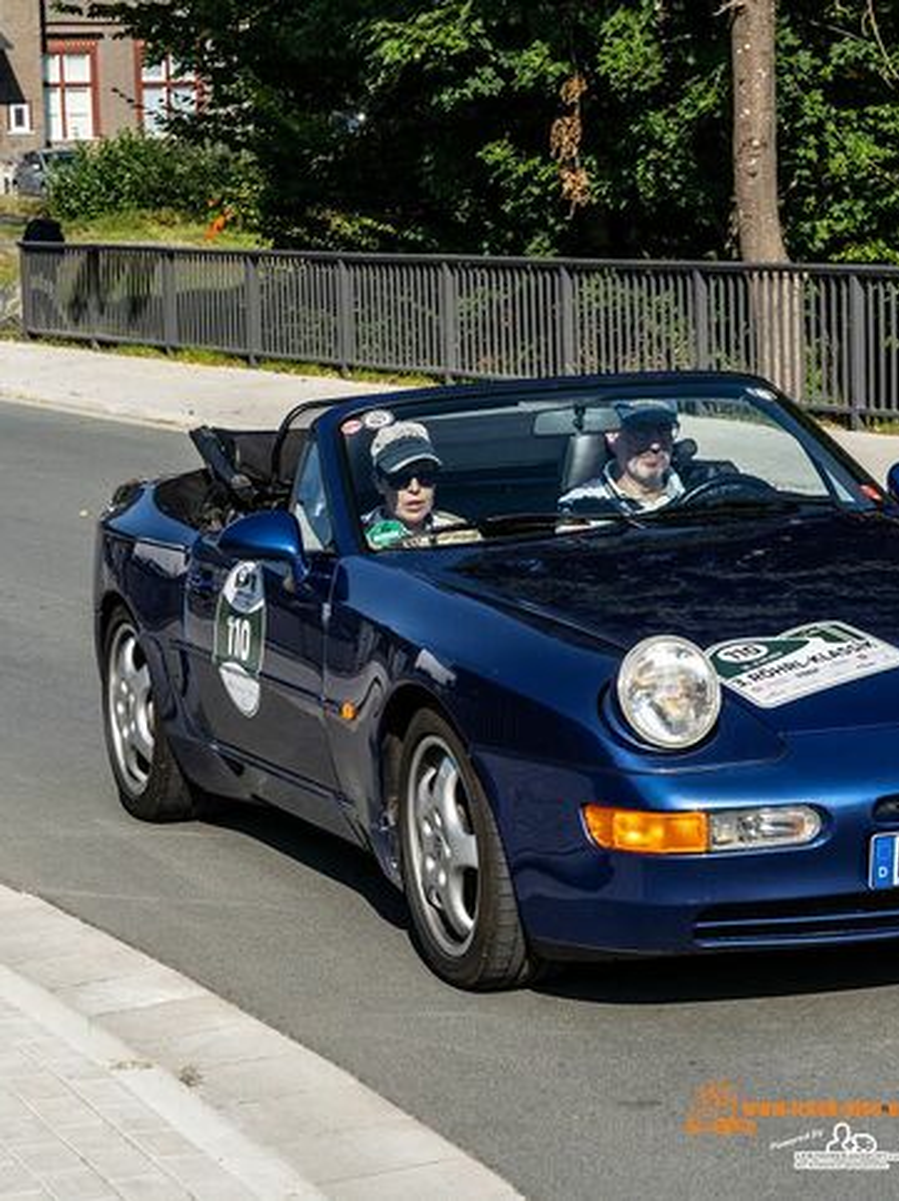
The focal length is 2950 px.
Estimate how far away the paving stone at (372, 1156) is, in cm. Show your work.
Edge pixels: (290, 1164), (450, 1147)
True span: about 30.5 cm
Span in pixels = sqrt((450 - 290)^2 + (1164 - 1147)^2) = 161 px
Depth = focal length * true span / span in pixels = 2950 * 30.5 / 161 = 558.9 cm
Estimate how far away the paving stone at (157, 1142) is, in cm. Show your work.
Edge pixels: (121, 1132), (193, 1151)
True span: about 14.0 cm
Span in pixels = sqrt((193 - 121)^2 + (1151 - 1132)^2) = 74 px
Depth = focal length * true span / span in pixels = 2950 * 14.0 / 74 = 558.1 cm
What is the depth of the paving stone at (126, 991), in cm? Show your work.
Edge pixels: (67, 1001), (195, 983)
True span: about 30.1 cm
Span in pixels = sqrt((195 - 67)^2 + (1001 - 983)^2) = 129 px
Depth = focal length * true span / span in pixels = 2950 * 30.1 / 129 = 688.3 cm
